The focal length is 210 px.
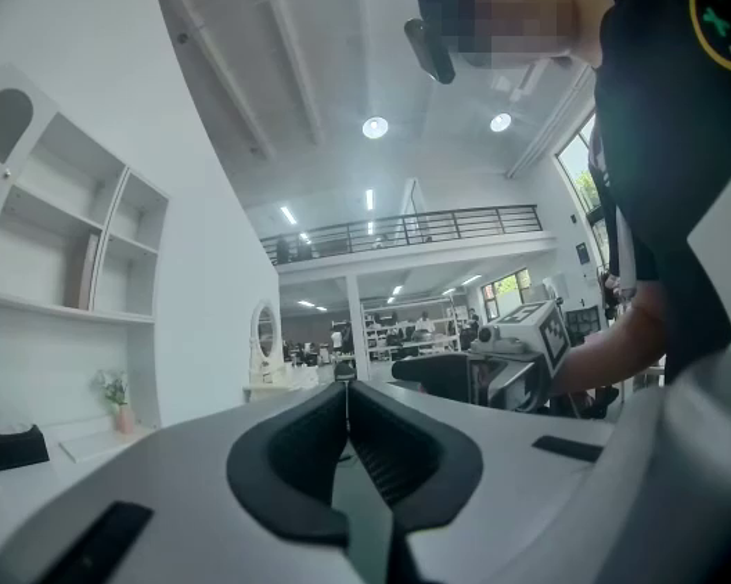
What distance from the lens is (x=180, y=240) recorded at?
1.06m

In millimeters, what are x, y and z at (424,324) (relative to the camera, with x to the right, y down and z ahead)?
(1480, 819, 5199)

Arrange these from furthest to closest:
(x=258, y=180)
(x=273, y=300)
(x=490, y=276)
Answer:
(x=490, y=276), (x=258, y=180), (x=273, y=300)

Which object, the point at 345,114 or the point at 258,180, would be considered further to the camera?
the point at 258,180

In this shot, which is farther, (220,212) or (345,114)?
(345,114)

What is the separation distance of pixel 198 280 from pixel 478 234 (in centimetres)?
596.6

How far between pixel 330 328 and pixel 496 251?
4.88 metres

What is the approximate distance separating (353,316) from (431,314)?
7.100 ft

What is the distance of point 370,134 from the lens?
427.8 cm

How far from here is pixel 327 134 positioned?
4649 millimetres

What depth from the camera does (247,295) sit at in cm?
195.8

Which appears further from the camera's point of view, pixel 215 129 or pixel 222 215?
pixel 215 129

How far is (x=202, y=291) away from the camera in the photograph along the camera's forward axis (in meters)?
1.27

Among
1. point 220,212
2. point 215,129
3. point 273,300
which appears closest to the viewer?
point 220,212

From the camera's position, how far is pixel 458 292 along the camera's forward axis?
6.75 m

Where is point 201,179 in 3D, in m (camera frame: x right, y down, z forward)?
(-1.334, -0.930, 1.270)

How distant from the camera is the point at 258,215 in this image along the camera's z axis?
18.546ft

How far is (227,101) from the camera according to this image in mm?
3224

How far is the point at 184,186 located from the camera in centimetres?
108.0

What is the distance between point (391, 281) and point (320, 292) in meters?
2.02

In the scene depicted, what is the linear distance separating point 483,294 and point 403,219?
12.440 ft

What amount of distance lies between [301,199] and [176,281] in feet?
17.63

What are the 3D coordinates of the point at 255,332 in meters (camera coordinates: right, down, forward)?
(-1.120, 0.433, 1.950)
